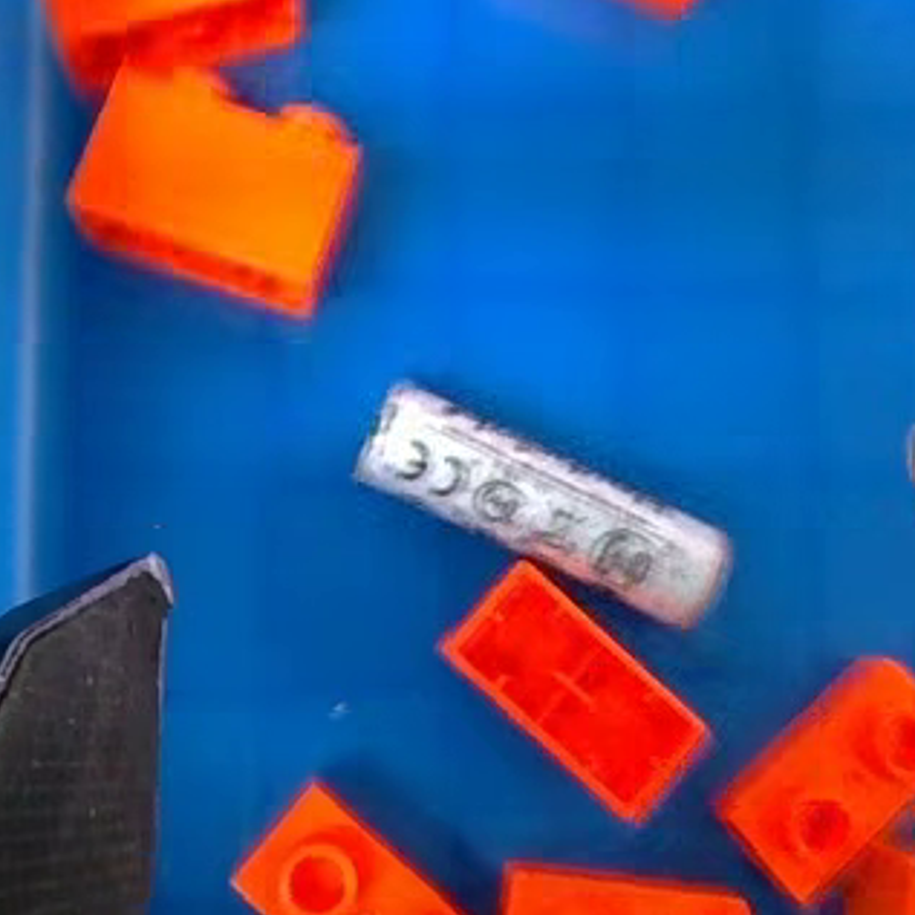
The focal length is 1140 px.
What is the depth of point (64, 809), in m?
0.078
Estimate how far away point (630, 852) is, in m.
0.149
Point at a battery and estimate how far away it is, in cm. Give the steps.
Pixel: (541, 506)
Edge pixels: (376, 428), (719, 588)
Size in the image = √((719 - 376)² + (588 - 428)²) = 378 px
Real size ≈ 4.8 cm
Distance from the camera = focal length · real size / size in the image = 1140 · 4.8 / 378 = 14.5 cm
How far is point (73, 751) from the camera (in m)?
0.080
